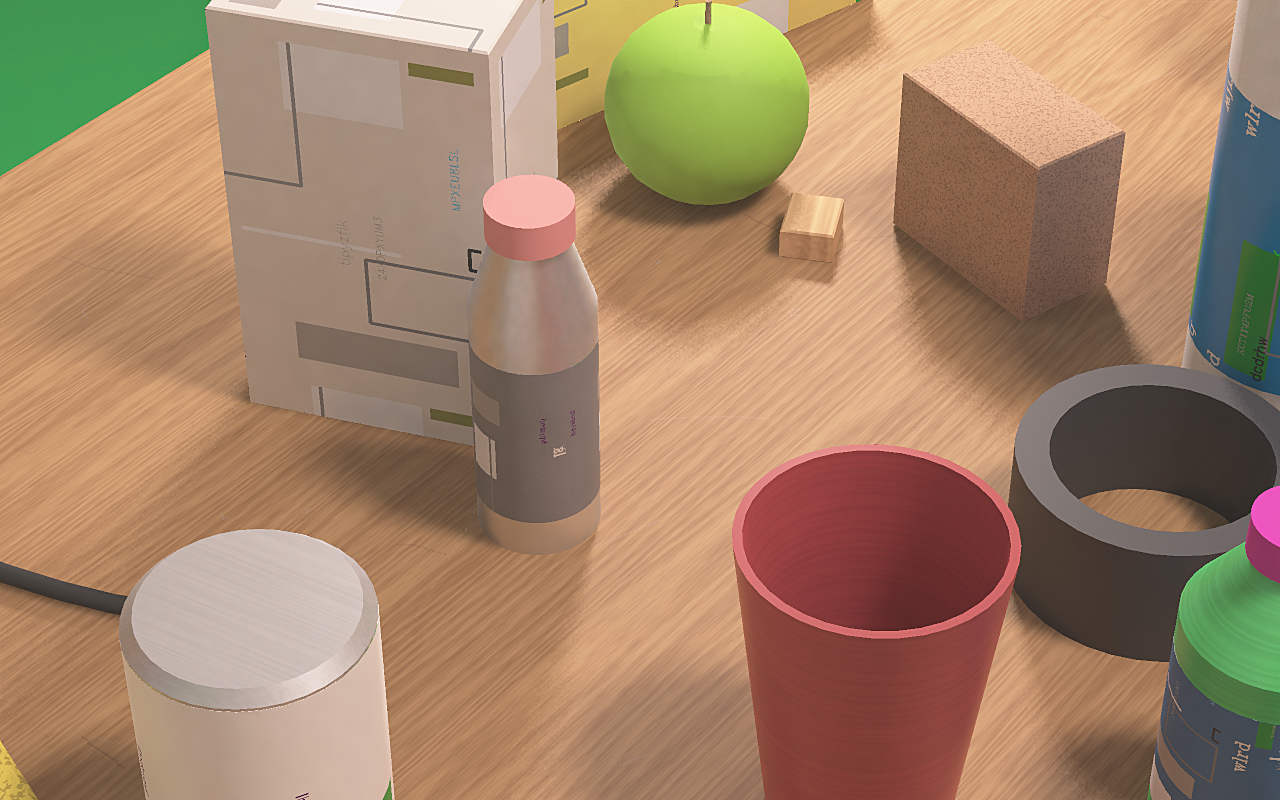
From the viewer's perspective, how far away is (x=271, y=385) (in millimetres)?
1045

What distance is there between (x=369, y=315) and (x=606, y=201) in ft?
0.57

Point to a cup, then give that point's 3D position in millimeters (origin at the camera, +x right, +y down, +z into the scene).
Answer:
[871,574], at (72, 54, 886)

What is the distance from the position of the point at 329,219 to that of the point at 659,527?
0.16m

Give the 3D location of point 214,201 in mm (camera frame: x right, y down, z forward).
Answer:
(-173, -81, 1153)

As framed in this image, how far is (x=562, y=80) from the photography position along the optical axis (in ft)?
3.86

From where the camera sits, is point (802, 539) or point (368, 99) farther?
point (368, 99)

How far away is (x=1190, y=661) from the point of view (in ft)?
2.72

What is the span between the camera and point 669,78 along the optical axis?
1102 mm

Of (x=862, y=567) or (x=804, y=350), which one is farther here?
(x=804, y=350)

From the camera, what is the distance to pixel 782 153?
3.673 ft

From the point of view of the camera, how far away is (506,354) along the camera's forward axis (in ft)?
3.07

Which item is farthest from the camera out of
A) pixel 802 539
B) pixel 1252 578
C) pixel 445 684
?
pixel 445 684

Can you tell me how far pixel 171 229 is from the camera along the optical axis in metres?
1.14

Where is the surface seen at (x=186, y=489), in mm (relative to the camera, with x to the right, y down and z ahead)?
(-162, 32, 1017)

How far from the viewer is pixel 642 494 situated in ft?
3.33

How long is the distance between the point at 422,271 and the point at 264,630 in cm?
21.8

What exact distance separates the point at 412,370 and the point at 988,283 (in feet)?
0.77
